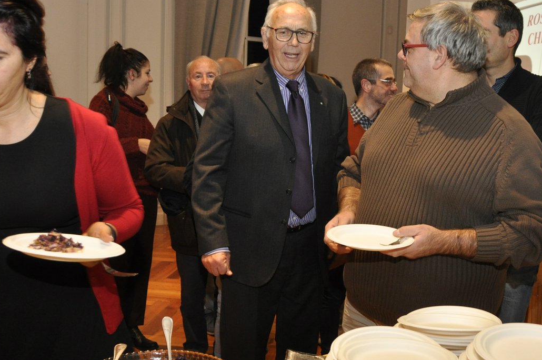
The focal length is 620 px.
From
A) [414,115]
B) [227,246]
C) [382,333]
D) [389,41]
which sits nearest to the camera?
[382,333]

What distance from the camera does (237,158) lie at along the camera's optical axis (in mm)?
2398

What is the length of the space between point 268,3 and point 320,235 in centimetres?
590

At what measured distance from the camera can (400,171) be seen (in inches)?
72.4

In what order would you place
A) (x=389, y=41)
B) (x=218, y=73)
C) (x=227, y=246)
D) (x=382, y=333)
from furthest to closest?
(x=389, y=41) > (x=218, y=73) > (x=227, y=246) > (x=382, y=333)

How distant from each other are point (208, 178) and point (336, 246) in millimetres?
722

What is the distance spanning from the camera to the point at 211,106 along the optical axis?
242 centimetres

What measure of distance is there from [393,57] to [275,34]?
6313 millimetres

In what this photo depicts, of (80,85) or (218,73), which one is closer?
(218,73)

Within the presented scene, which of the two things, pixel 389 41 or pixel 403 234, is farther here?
pixel 389 41

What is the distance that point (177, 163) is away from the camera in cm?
337

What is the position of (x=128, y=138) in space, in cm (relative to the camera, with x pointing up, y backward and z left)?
(24, -369, 83)

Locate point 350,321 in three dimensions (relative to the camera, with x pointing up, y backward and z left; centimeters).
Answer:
(-48, -206, -27)

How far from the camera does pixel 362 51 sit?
8405mm

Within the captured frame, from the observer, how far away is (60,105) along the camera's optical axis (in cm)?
166

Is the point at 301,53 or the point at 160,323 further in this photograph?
the point at 160,323

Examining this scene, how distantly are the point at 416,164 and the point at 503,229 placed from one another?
324 millimetres

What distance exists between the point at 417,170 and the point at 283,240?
739 millimetres

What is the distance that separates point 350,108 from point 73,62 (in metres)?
3.39

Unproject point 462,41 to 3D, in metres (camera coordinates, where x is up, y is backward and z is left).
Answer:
(0.40, -1.77, -0.56)

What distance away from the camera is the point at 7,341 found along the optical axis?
5.22 ft

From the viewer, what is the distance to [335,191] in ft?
8.40

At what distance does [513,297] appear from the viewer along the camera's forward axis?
250cm
